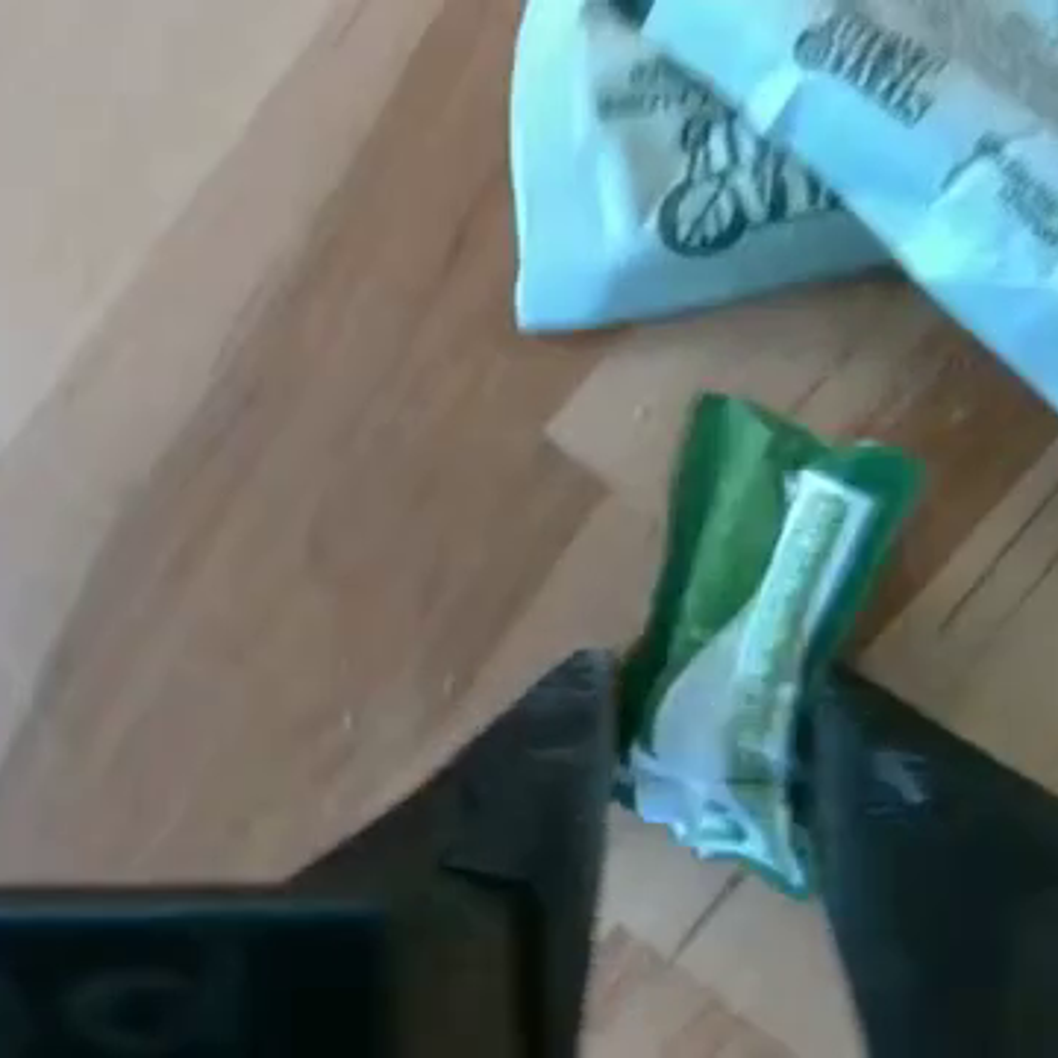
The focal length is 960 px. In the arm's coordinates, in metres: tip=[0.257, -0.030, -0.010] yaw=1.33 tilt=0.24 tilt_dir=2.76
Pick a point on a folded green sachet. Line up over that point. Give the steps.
Folded green sachet: at (759, 630)
Going straight down, the gripper lands at: (715, 704)
Offset right in the image ≈ 0.003 m
Offset up in the image ≈ 0.011 m
Image right, in the arm's axes = (cos(yaw), sin(yaw)) = (cos(1.33), sin(1.33)) = (0.238, 0.971)
Image up, in the arm's axes = (-sin(yaw), cos(yaw)) = (-0.971, 0.238)
Move = offset right × image right + offset up × image up = 0.003 × (0.238, 0.971) + 0.011 × (-0.971, 0.238) = (-0.010, 0.006) m
Target = tip + move = (0.257, -0.030) + (-0.010, 0.006) = (0.247, -0.024) m
Length of the move = √((-0.010)² + 0.006²) = 0.012 m
Already lined up (within 0.02 m)? 0.012 < 0.02, so yes
